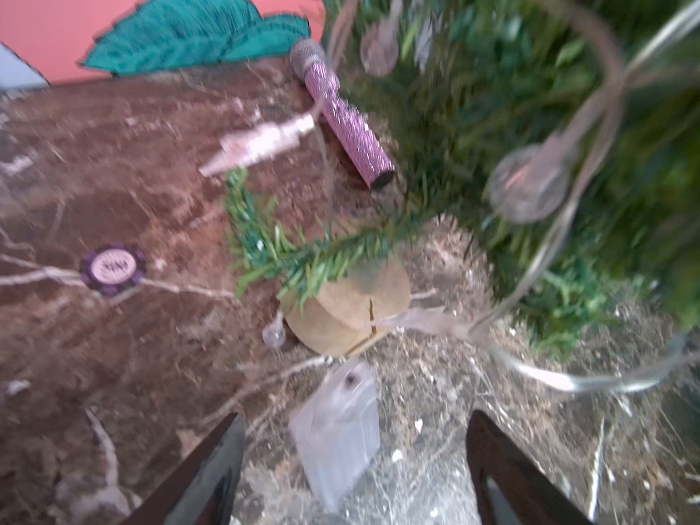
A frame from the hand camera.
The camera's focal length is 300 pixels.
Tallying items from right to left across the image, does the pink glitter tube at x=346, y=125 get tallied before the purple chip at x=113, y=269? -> yes
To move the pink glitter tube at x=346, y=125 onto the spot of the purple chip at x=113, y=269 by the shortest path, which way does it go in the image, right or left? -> left
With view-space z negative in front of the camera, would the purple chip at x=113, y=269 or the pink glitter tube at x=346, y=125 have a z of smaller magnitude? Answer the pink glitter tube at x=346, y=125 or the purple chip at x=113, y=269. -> the purple chip
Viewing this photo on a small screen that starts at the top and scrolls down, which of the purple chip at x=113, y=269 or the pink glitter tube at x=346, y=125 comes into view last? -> the purple chip
